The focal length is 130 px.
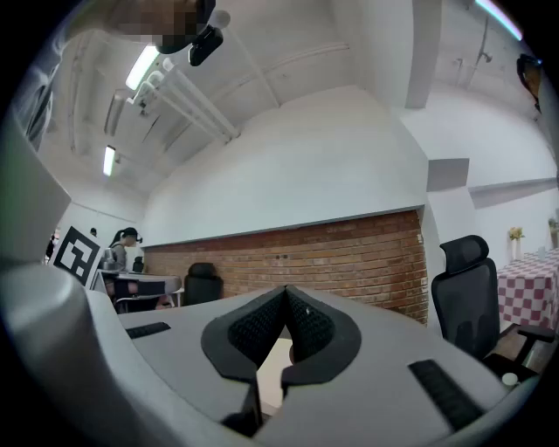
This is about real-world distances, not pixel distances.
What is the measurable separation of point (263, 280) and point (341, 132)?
1.451 m

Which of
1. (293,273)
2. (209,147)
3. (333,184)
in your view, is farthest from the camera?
(209,147)

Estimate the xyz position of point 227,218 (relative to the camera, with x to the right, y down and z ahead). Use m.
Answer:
(-0.569, -0.040, 1.220)

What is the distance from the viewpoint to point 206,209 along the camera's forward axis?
1.398 meters

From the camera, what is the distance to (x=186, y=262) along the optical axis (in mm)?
1579

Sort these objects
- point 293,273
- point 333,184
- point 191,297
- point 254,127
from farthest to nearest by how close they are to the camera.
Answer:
point 254,127
point 191,297
point 293,273
point 333,184

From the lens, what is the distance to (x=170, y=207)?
6.269 ft

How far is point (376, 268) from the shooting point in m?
0.770

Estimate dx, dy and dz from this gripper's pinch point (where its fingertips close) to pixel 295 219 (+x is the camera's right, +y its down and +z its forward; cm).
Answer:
(7.8, -7.6, 83.2)

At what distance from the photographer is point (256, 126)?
1.435 m

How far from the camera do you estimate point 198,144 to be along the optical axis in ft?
6.042

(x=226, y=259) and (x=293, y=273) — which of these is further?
(x=226, y=259)

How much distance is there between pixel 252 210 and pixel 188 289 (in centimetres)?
116.3

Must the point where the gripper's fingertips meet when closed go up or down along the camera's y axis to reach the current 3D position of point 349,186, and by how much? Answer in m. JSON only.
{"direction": "up", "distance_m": 0.303}

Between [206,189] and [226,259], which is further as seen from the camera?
[206,189]

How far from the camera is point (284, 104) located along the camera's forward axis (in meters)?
1.363

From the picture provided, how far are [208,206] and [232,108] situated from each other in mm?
1366

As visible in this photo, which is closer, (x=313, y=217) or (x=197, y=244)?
(x=313, y=217)

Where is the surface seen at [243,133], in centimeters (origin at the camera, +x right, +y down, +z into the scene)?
(-56.6, -119.4, 150.7)

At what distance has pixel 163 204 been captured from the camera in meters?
2.127

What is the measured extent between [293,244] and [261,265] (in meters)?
0.347

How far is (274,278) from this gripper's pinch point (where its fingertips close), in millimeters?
1020

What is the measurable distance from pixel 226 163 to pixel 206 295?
151.3 centimetres

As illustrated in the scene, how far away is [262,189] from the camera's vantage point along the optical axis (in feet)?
3.695

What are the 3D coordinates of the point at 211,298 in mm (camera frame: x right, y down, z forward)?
(-744, 759, 1116)

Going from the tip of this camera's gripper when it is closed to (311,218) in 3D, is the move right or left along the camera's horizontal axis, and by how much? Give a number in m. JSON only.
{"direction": "right", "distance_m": 0.183}

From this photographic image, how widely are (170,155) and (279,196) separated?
2628 millimetres
